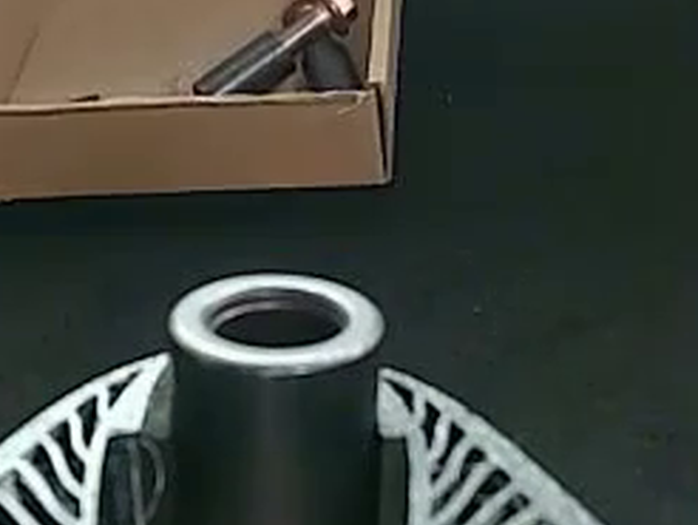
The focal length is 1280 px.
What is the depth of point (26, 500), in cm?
10.7
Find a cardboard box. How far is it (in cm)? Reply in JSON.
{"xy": [151, 129], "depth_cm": 42.8}
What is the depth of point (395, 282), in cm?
41.0
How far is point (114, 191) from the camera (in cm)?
45.1
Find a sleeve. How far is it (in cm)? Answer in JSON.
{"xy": [273, 515], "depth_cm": 12.0}
